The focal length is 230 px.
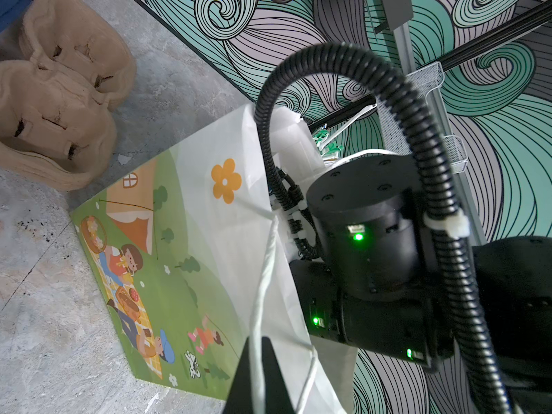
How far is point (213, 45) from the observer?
22.47 inches

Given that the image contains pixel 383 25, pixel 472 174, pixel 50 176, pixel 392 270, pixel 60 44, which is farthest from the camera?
pixel 472 174

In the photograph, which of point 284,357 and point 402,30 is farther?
point 402,30

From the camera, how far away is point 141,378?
0.26 m

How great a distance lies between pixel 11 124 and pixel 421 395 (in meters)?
0.89

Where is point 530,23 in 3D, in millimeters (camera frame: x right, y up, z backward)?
(585, 399, -612)

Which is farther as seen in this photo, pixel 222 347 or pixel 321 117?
pixel 321 117

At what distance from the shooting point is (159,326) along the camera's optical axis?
0.20 meters

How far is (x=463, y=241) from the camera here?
0.10 meters

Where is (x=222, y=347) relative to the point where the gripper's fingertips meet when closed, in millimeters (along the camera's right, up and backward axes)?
(-29, -39, -66)

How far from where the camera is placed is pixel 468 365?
103 mm

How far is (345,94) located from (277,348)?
2.660 ft

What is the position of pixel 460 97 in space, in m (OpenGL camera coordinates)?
(0.486, 0.271, -0.676)

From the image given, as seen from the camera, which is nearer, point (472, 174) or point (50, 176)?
point (50, 176)

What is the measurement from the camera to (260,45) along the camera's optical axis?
0.59 meters

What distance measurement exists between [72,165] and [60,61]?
13.0 centimetres

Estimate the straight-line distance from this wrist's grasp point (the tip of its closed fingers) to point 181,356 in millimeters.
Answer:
142

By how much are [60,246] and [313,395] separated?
0.30 meters

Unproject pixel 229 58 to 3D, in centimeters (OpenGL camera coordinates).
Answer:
(-12.6, 36.4, -60.9)

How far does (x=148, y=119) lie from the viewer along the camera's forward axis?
38.4 cm

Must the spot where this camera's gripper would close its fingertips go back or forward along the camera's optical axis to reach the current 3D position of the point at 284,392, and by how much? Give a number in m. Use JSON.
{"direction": "back", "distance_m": 0.028}

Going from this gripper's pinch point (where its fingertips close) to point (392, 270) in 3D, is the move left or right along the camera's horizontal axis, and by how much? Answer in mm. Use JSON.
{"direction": "right", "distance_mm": 66}

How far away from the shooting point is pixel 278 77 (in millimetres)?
100

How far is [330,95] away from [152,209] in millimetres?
751

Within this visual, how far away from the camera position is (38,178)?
0.672 feet

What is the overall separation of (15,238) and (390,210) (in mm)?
341

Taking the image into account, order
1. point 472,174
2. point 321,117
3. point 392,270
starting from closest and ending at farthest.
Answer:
point 392,270, point 472,174, point 321,117
